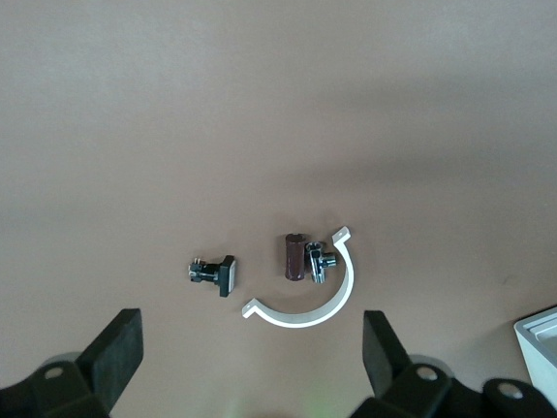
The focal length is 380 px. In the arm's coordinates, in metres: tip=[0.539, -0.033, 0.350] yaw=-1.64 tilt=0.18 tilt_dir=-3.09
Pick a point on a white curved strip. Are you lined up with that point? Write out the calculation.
White curved strip: pixel (304, 320)
Spot straight below the gripper: (262, 167)
Offset right in the picture: about 0.055 m
Offset up in the picture: about -0.236 m
Picture right, in the arm's axes = (cos(yaw), sin(yaw)) = (cos(-1.64), sin(-1.64)) = (-0.069, -0.998)
Picture up, in the arm's axes = (-sin(yaw), cos(yaw)) = (0.998, -0.069)
Move = offset right * picture right + offset up * picture up = 0.055 * (-0.069, -0.998) + (-0.236) * (0.998, -0.069) = (-0.239, -0.039) m
Target = tip + move = (0.539, -0.033) + (-0.239, -0.039) = (0.300, -0.072) m
Distance to move = sqrt((-0.239)^2 + (-0.039)^2) = 0.242 m
Lined up (within 0.02 m)? 0.242 >= 0.02, so no
